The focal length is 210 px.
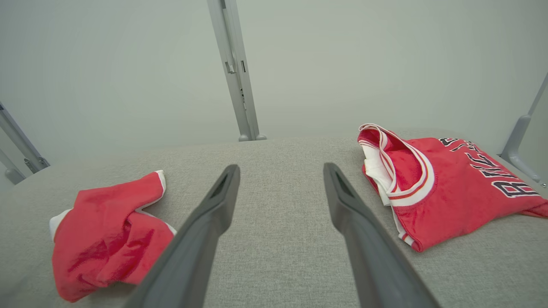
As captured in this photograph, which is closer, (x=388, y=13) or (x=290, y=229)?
(x=290, y=229)

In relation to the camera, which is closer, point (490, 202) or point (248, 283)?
point (248, 283)

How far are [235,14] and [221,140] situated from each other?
42.7cm

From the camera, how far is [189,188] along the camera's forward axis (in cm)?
34.8

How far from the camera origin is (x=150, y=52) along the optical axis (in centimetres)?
67.3

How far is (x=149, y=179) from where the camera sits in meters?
0.34

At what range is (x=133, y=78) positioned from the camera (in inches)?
28.45

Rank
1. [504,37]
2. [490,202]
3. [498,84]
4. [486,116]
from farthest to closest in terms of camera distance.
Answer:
1. [486,116]
2. [498,84]
3. [504,37]
4. [490,202]

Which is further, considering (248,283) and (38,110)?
(38,110)

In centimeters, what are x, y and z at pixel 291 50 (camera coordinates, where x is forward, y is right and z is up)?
(62.7, 5.5, 30.8)

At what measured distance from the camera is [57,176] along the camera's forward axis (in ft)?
1.53

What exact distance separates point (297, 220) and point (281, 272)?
6.6 centimetres

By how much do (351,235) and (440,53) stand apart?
76.7 centimetres

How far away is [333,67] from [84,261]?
684 mm

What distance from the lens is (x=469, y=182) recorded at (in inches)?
10.16

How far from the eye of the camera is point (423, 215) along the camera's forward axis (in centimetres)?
22.9

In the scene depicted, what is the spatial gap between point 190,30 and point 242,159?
48.2 centimetres

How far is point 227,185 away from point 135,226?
177 mm

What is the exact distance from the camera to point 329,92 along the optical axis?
0.68 m

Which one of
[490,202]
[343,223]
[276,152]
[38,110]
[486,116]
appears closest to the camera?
[343,223]

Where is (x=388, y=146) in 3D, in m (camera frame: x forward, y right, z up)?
(0.323, 0.178, 0.011)

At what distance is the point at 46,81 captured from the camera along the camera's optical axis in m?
0.75

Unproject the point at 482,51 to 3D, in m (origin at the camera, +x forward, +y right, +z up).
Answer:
(0.582, 0.609, 0.297)
